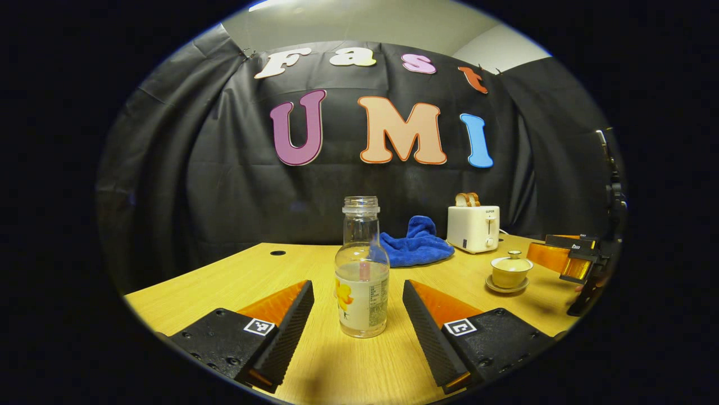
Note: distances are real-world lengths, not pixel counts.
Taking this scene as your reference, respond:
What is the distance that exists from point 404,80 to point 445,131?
12.99 inches

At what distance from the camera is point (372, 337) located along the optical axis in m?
0.162

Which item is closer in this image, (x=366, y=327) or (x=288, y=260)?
(x=366, y=327)

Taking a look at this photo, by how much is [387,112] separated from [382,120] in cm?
4.5

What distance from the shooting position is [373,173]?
2.031 feet

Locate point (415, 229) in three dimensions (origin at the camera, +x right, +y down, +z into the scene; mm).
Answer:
(203, 94, 619)

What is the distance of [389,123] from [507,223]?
74.1 cm

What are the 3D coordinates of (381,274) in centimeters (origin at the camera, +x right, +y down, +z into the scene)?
(2.1, 7.3, 15.9)

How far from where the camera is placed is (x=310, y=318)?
0.205m

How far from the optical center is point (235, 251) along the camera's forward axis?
24.02 inches

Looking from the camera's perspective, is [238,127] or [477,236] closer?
[477,236]

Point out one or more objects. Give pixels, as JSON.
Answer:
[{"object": "water bottle", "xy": [362, 273]}]

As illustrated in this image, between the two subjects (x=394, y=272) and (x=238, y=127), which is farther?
(x=238, y=127)

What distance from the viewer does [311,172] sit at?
617 millimetres

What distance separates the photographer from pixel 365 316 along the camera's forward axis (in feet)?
0.512

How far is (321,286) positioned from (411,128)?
0.652 metres

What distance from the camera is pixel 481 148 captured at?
63.0cm

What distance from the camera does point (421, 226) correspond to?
0.616m
